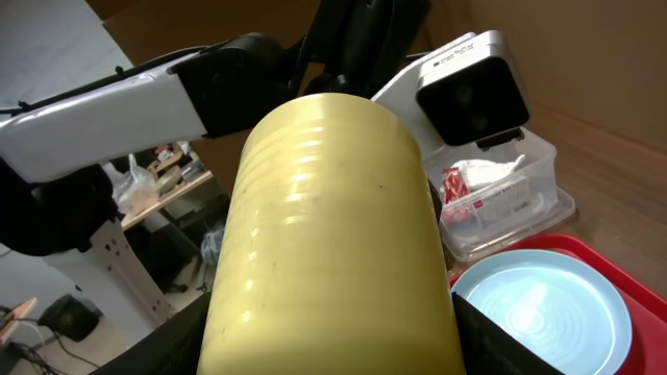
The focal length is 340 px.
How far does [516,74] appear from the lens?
150 millimetres

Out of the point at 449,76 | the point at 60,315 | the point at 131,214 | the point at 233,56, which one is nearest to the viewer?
the point at 449,76

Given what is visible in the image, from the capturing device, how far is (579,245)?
1.373ft

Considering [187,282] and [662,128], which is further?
[187,282]

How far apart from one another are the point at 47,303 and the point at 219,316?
140.66 inches

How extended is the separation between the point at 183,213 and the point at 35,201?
201.1cm

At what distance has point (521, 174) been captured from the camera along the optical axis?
44.3 cm

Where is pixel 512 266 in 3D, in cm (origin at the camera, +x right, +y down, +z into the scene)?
(24.4, 10.7, 45.1)

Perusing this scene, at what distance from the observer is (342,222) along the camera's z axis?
7.2 cm

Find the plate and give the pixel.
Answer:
(551, 311)

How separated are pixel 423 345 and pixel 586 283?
0.437 m

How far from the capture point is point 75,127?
0.253 meters

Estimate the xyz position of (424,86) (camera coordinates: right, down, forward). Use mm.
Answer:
(45, -48, 162)

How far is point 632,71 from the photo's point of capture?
457 millimetres

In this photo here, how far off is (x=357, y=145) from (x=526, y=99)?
0.366ft

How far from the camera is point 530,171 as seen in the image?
443 millimetres

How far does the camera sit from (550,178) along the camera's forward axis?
1.498ft

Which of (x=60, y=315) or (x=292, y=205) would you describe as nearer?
(x=292, y=205)

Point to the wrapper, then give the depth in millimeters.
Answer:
[455,185], 607 millimeters
